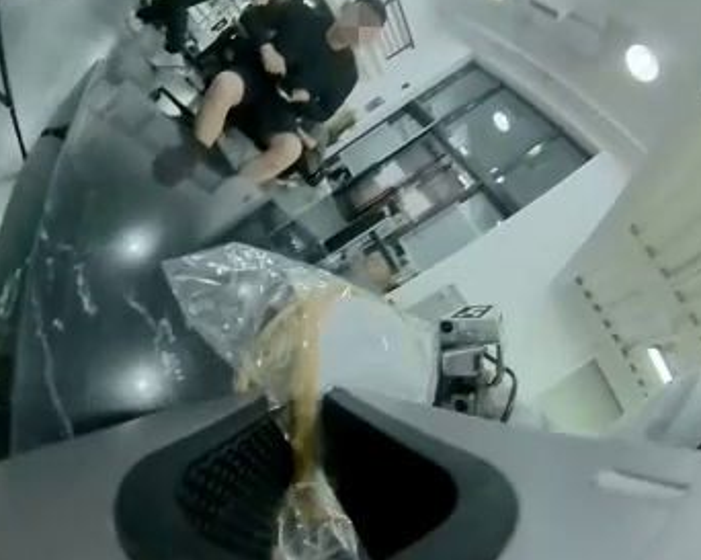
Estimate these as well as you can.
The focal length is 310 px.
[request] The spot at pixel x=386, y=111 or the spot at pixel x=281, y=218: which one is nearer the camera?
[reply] The spot at pixel x=281, y=218
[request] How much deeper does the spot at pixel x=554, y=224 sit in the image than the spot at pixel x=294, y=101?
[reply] ~9ft
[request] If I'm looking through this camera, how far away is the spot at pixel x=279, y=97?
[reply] ~4ft
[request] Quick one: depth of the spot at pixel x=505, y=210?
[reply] ~17ft
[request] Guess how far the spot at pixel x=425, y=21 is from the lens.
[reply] ~18ft
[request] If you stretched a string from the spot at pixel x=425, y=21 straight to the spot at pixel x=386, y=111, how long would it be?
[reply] ~8ft
